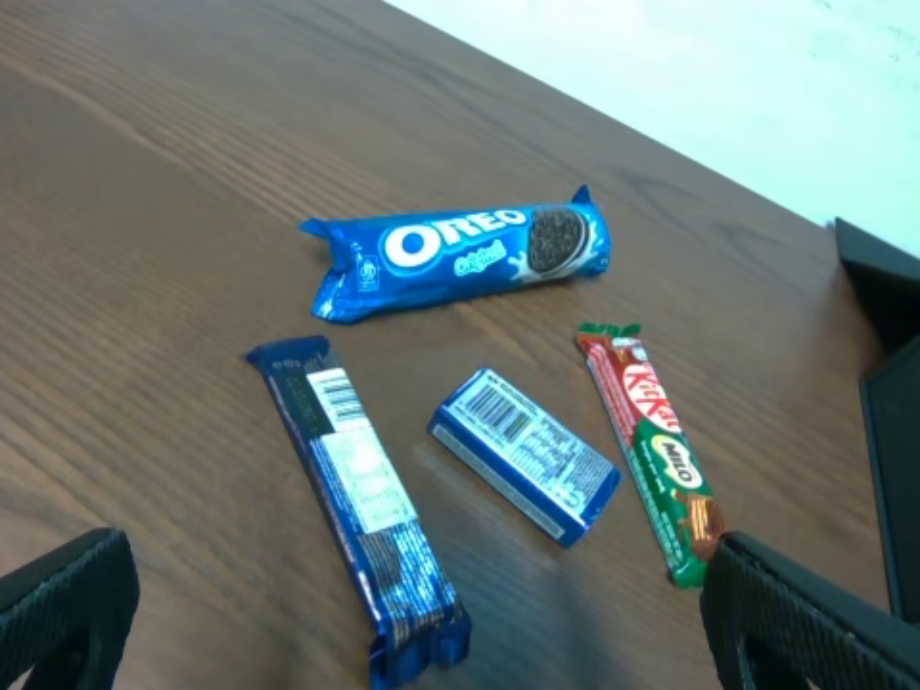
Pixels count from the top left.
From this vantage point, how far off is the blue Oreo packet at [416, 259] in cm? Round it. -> 30
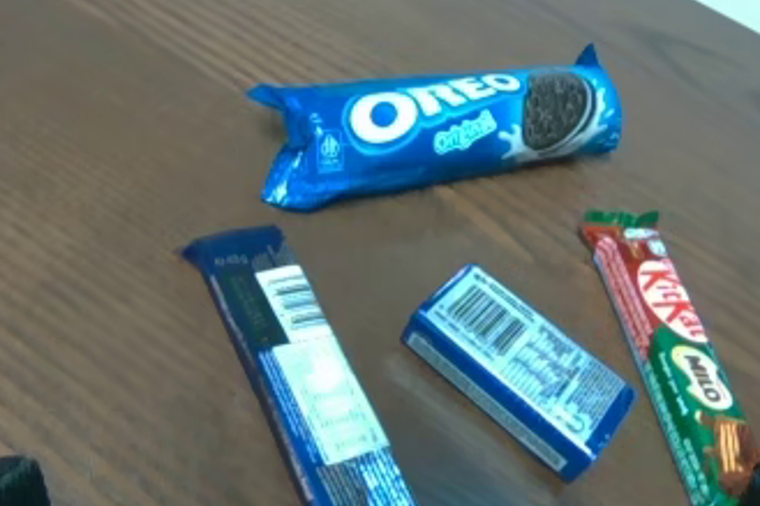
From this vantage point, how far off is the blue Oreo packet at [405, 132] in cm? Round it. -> 30
